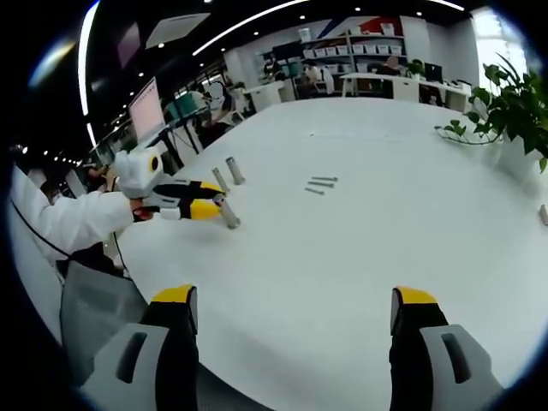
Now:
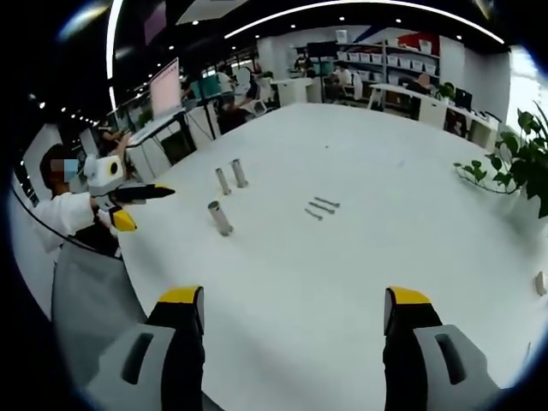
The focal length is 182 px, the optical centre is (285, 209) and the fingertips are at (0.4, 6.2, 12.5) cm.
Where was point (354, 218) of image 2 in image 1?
[353, 189]
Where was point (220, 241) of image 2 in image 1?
[227, 234]
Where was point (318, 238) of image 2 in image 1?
[322, 214]
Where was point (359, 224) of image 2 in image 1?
[359, 192]
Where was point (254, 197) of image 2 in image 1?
[254, 189]
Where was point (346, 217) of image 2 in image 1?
[345, 188]
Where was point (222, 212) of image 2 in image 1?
[227, 206]
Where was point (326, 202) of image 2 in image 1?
[324, 179]
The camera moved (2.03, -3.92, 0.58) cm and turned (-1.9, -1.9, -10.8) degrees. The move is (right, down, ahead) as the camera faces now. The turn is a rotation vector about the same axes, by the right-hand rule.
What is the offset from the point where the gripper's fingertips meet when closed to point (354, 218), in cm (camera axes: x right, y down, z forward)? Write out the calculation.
Match in image 1: (353, 189)
Lens distortion: too large to triangulate
Depth by eye ≈ 29.2 cm
Right of the camera ≈ 11.8 cm
Down from the camera ≈ 1.5 cm
Offset = (right, down, depth) − fingertips = (11.8, 1.5, 29.2) − (0.4, 6.2, 12.5) = (11.4, -4.7, 16.7) cm
Between the fingers? no
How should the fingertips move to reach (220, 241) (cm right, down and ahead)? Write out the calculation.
Match in image 1: (227, 234)
Lens distortion: small
Corrected for the turn = (227, 234) rotated by (1.9, 1.9, 10.8) degrees = (231, 217)
Shift in y = 217 − 241 = -24 px
Pixels from centre = 217 − 209 = 8 px
Depth = (focal length × move down − pixels from centre × move ahead) / shift = (182 × (-3.92) − 8 × 0.58) / (-24) = (-713.44 − 4.64) / (-24) = -718.08 / (-24) = 29.9 cm
Right of the camera ≈ -11.3 cm
Down from the camera ≈ 5.5 cm
Offset = (right, down, depth) − fingertips = (-11.3, 5.5, 29.9) − (0.4, 6.2, 12.5) = (-11.7, -0.7, 17.4) cm
Between the fingers? no
